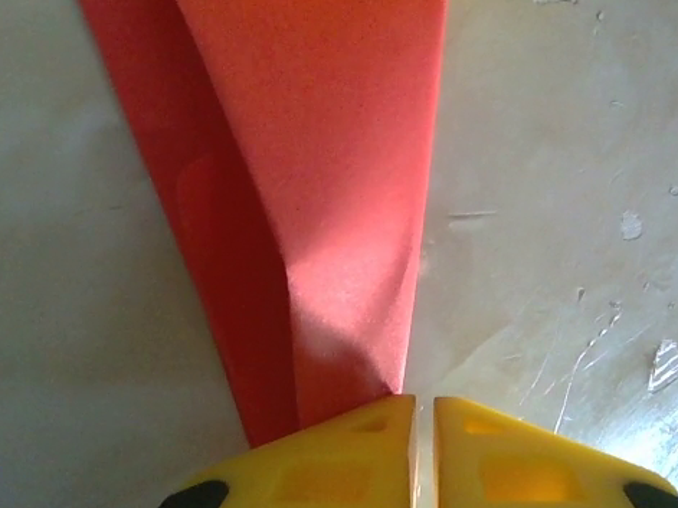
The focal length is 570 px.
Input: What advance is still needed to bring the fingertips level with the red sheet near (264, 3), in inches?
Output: 0.3
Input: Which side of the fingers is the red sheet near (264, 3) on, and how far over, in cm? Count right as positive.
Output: -2.1
